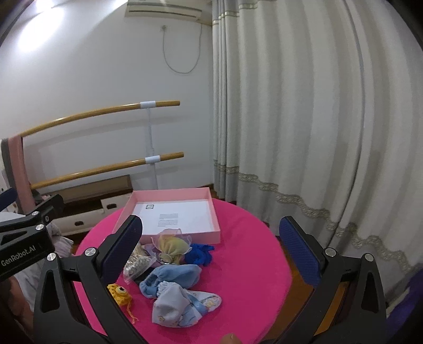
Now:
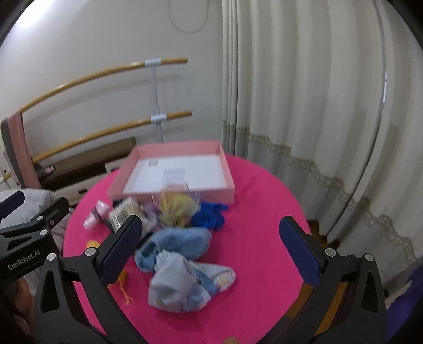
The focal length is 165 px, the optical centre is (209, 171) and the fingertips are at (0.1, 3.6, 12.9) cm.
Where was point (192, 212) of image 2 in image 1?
[185, 251]
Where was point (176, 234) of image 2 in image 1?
[173, 269]
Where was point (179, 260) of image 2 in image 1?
[176, 287]
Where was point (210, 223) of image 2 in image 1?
[200, 260]
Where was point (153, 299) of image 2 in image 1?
[156, 316]
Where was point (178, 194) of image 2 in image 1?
[173, 237]
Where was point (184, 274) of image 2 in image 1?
[180, 297]
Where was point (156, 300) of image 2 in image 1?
[158, 317]
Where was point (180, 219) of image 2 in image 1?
[175, 257]
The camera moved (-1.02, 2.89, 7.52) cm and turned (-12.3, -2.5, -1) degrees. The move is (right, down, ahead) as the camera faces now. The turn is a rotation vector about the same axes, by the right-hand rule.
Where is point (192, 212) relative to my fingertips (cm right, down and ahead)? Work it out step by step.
Same point in image 1: (185, 251)
Lens distortion: small
Without the rotation = (185, 251) rotated by (12.3, 2.5, 1) degrees = (193, 210)
Disparity in y = 210 - 212 = -2 px, too small to triangulate
Depth ≈ 26.8 cm
Right of the camera ≈ -2.9 cm
Down from the camera ≈ 6.8 cm
From the fingertips = (right, down, depth) - fingertips = (-2.9, 6.8, 26.8) - (0.1, 3.6, 12.9) = (-3.0, 3.2, 13.9) cm
Would closing now pinch that exact spot? no
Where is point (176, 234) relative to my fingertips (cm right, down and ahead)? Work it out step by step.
Same point in image 1: (173, 269)
Lens distortion: too large to triangulate
Depth ≈ 22.1 cm
Right of the camera ≈ -4.7 cm
Down from the camera ≈ 9.0 cm
From the fingertips = (right, down, depth) - fingertips = (-4.7, 9.0, 22.1) - (0.1, 3.6, 12.9) = (-4.8, 5.4, 9.2) cm
Would closing now pinch that exact spot? no
